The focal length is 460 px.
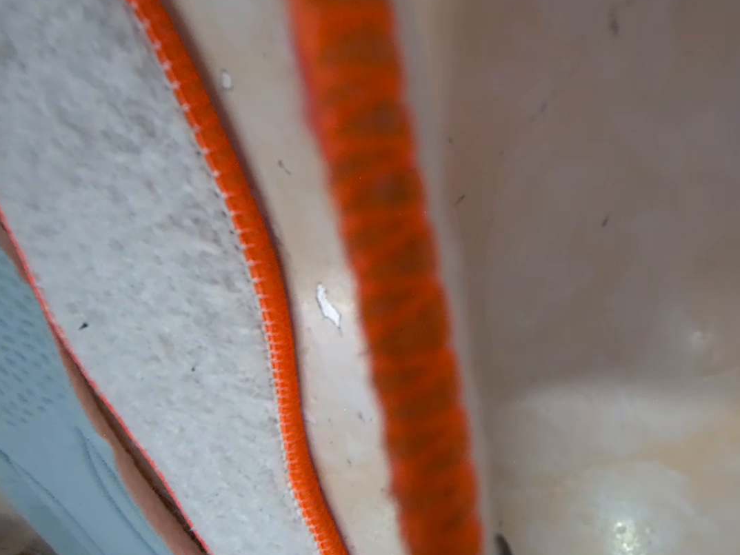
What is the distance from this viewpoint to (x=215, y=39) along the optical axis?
0.332 ft

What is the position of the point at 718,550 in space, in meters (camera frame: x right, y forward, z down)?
(0.091, 0.104, 0.067)

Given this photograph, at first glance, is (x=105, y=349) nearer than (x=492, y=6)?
No

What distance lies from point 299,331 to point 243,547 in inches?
3.66

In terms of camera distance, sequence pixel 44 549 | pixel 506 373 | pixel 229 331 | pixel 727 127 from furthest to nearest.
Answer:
pixel 44 549 > pixel 229 331 > pixel 506 373 > pixel 727 127

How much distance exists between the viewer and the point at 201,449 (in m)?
0.155

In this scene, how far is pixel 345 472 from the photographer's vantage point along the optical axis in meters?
0.141

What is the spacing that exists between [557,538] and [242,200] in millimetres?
118

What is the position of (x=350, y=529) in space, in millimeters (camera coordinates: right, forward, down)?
(-5, 152, 77)

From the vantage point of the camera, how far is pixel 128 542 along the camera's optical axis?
193 mm

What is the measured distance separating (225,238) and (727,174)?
10.6 cm

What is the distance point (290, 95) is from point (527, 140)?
0.048 m

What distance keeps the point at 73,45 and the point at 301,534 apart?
13.6cm

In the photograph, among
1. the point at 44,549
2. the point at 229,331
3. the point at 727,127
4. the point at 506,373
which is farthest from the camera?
the point at 44,549

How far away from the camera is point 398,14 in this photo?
85 millimetres

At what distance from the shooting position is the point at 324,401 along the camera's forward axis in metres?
0.132

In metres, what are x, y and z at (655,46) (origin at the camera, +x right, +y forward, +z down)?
(0.047, 0.071, -0.036)

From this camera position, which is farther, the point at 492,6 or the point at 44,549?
the point at 44,549

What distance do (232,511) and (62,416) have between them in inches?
2.37

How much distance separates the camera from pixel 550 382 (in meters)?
0.103

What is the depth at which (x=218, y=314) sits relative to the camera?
0.420ft

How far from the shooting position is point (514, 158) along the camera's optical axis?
3.41 inches
